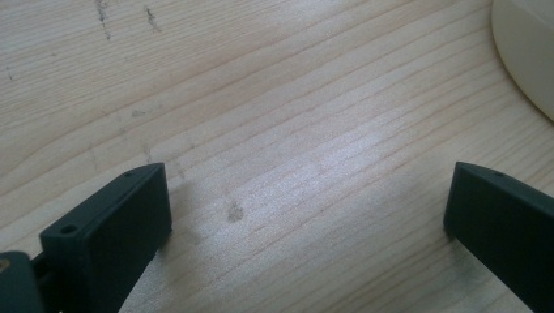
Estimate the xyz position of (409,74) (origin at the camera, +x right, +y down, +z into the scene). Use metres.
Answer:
(0.058, -0.036, 0.123)

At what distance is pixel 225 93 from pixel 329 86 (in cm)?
4.4

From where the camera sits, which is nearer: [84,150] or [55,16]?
[84,150]

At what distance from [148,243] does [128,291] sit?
0.012m

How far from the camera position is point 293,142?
112 mm

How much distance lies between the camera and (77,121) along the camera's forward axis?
0.376ft

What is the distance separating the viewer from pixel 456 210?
0.268 feet

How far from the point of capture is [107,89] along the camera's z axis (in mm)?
120

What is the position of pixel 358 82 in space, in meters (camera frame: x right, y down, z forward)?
(0.035, -0.032, 0.122)

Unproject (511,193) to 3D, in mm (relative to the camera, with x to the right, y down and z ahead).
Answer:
(54, 8, 64)

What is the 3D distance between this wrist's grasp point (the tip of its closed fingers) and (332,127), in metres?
0.023

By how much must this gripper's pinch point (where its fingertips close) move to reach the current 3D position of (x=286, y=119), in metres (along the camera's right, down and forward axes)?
(-0.006, -0.023, 0.002)

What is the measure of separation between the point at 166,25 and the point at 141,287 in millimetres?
113

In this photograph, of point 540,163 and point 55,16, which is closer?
point 540,163

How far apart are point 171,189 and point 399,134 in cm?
9.0

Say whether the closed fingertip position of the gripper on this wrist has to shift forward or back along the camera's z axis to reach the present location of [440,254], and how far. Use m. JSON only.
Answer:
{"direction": "back", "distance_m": 0.017}

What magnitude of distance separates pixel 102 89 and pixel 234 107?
5.8 cm

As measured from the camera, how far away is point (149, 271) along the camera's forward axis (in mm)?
94

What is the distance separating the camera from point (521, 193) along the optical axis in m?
0.064

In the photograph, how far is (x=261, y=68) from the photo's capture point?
0.124 metres

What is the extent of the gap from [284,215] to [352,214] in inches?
0.96

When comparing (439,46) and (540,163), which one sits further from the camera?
(439,46)

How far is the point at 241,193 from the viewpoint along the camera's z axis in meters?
0.104

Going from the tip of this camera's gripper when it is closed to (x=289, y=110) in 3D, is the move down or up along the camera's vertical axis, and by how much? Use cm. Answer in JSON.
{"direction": "up", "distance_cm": 2.7}

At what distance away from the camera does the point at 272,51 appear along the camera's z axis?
12.8 cm
